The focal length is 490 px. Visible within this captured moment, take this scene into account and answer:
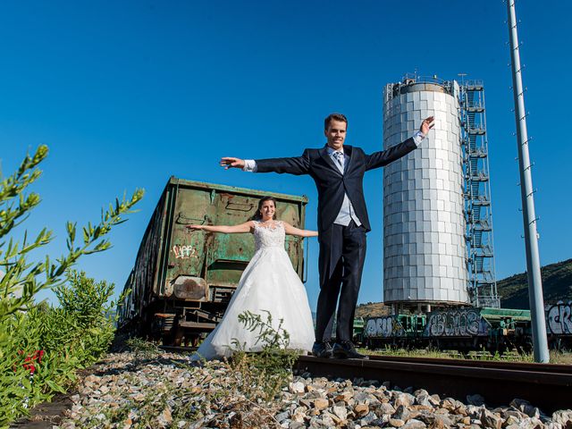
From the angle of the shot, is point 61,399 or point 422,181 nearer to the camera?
point 61,399

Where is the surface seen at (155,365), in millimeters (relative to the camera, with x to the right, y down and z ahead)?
(-1445, 1683, 5410)

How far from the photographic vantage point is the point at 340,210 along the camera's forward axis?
436cm

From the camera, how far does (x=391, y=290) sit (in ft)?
162

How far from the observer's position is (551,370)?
3.96m

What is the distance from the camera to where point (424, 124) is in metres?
4.81

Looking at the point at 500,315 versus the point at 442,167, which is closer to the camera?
the point at 500,315

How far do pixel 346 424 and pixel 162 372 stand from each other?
2839mm

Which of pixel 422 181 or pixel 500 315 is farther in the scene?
pixel 422 181

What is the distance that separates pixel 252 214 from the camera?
10.3 meters

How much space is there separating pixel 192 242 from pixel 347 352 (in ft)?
19.2

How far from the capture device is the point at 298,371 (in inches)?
176

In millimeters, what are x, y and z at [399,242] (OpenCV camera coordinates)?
(11575, 2860, 49469)

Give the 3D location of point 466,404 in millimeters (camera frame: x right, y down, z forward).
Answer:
(1065, 1123, 2881)

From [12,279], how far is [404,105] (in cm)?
5387

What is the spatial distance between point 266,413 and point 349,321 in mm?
2050

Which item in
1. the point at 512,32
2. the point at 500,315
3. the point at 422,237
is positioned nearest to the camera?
the point at 512,32

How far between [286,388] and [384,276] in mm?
48985

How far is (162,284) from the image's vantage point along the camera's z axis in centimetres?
934

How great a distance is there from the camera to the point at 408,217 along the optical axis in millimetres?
49094

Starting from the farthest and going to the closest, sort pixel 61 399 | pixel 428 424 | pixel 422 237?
pixel 422 237 > pixel 61 399 > pixel 428 424

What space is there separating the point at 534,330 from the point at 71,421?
8083mm

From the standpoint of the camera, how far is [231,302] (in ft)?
17.2
